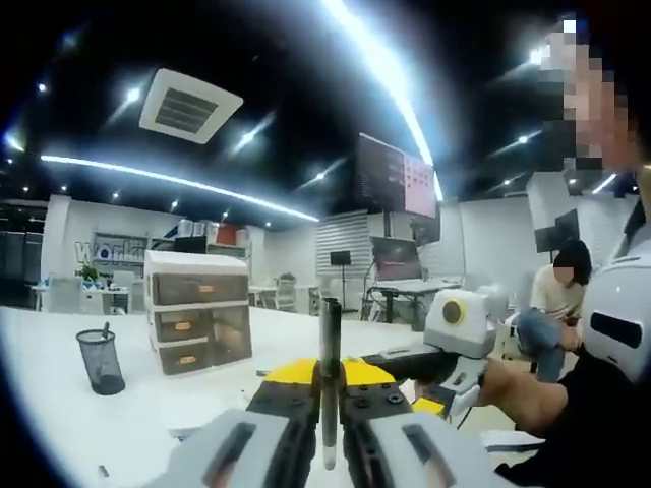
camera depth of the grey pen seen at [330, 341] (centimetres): 9.6
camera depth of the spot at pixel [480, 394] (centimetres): 15.3
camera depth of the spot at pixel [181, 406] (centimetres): 19.2
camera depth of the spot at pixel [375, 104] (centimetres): 198.2
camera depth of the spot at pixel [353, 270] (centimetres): 536.6
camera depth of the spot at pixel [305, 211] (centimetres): 551.6
